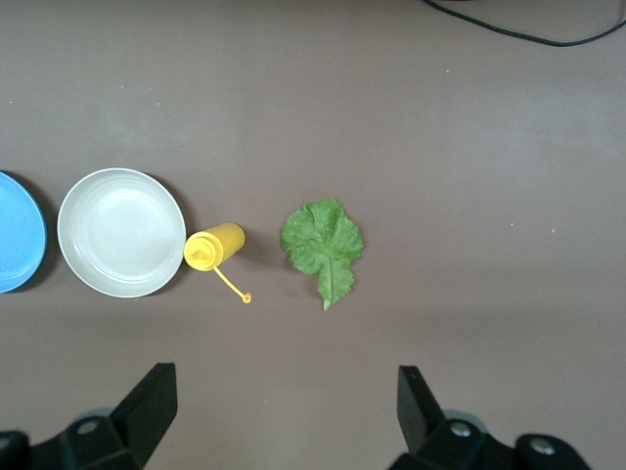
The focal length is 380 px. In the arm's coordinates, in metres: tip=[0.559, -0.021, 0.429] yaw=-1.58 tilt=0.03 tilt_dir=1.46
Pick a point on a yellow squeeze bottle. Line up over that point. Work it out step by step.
Yellow squeeze bottle: at (209, 247)
Going straight down, the gripper lands at: (314, 245)
Error right in the picture ≈ -0.118 m
Error up in the picture ≈ 0.017 m
Picture right, in the arm's axes = (cos(yaw), sin(yaw)) = (cos(-1.58), sin(-1.58)) = (-0.009, -1.000)
Picture up, in the arm's axes = (-sin(yaw), cos(yaw)) = (1.000, -0.009)
Move = error right × picture right + error up × picture up = -0.118 × (-0.009, -1.000) + 0.017 × (1.000, -0.009) = (0.018, 0.118) m
New position = tip + move = (0.559, -0.021) + (0.018, 0.118) = (0.577, 0.097) m
Length of the move = √(0.018² + 0.118²) = 0.119 m
Already lined up (within 0.02 m)? 0.119 ≥ 0.02, so no
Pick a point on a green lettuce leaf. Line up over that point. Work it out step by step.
Green lettuce leaf: at (320, 239)
Going straight down, the gripper lands at: (314, 245)
Error right in the picture ≈ 0.009 m
Error up in the picture ≈ 0.009 m
Picture right, in the arm's axes = (cos(yaw), sin(yaw)) = (cos(-1.58), sin(-1.58)) = (-0.009, -1.000)
Picture up, in the arm's axes = (-sin(yaw), cos(yaw)) = (1.000, -0.009)
Move = error right × picture right + error up × picture up = 0.009 × (-0.009, -1.000) + 0.009 × (1.000, -0.009) = (0.009, -0.009) m
New position = tip + move = (0.559, -0.021) + (0.009, -0.009) = (0.568, -0.030) m
Length of the move = √(0.009² + (-0.009)²) = 0.013 m
Already lined up (within 0.02 m)? 0.013 < 0.02, so yes
